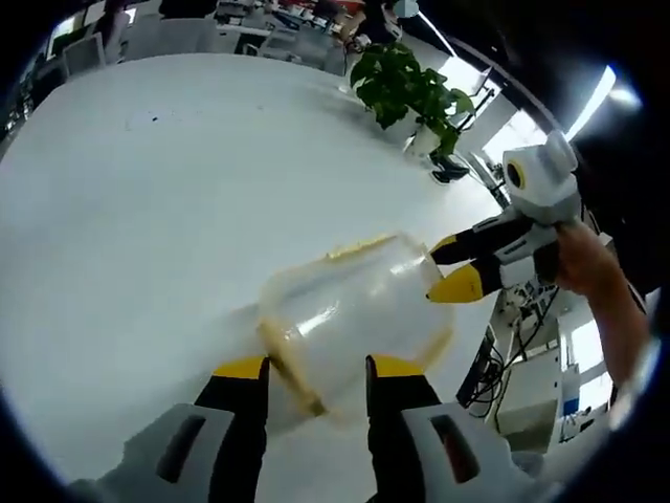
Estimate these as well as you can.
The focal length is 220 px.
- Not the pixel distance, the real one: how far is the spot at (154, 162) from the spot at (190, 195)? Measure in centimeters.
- 8.5 cm.
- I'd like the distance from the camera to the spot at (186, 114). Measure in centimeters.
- 26.1 cm.
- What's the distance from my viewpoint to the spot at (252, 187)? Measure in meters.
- 0.247 m.
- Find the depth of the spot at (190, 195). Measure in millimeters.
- 202 mm.
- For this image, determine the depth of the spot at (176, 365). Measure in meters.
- 0.125 m.
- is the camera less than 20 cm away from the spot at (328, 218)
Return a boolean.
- False
